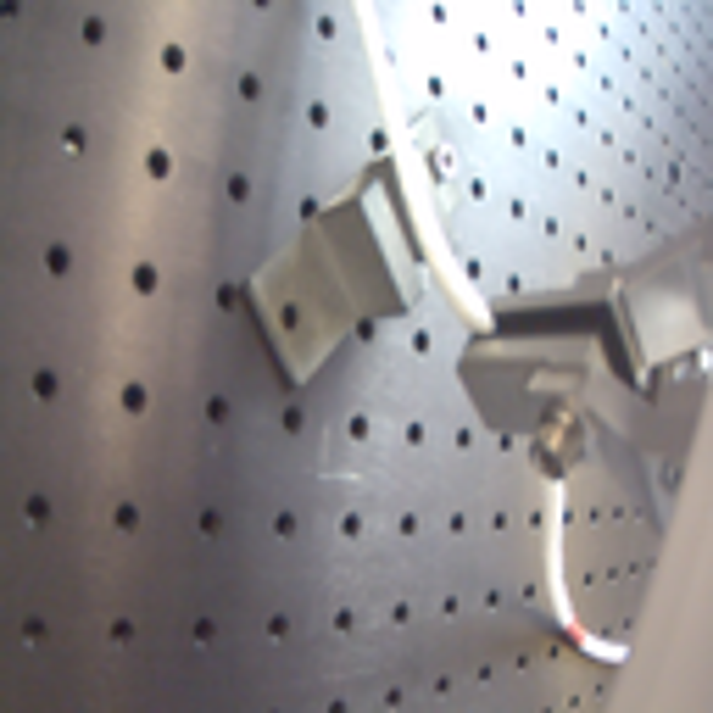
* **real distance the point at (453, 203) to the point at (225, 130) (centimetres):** 9.1
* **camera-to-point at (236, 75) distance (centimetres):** 16.7
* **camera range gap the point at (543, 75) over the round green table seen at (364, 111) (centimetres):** can't see any round green table
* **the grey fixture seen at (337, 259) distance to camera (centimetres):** 18.1
